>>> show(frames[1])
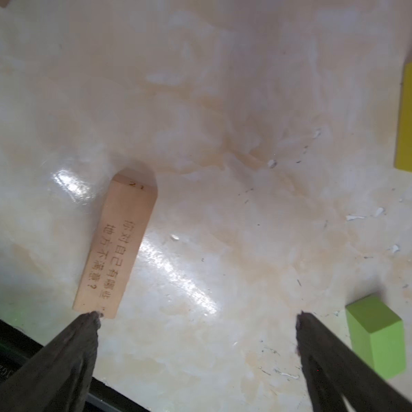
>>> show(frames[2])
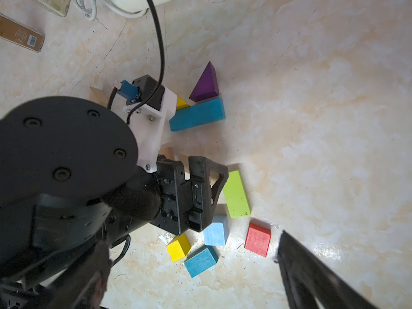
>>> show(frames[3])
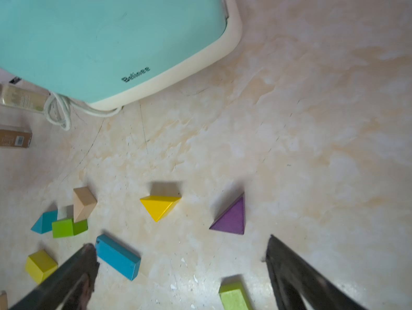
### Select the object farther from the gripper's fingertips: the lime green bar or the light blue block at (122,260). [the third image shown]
light blue block

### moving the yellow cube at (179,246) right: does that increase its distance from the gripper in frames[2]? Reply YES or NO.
NO.

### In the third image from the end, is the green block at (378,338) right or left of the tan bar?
right

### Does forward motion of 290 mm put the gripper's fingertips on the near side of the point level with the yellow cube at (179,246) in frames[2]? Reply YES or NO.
NO.

